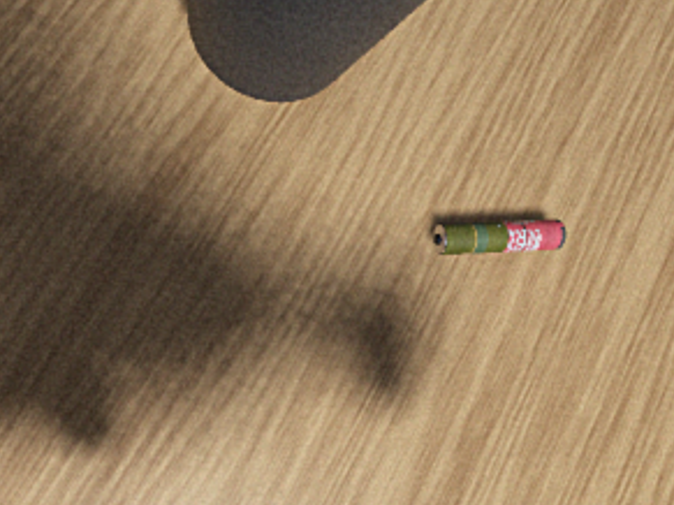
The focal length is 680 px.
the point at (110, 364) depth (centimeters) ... 19.6
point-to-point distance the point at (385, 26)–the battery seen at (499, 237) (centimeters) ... 8.6
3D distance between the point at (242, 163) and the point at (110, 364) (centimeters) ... 7.6
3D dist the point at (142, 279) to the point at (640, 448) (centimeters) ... 17.8
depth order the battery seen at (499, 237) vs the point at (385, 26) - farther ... battery seen at (499, 237)
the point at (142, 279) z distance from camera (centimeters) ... 20.3
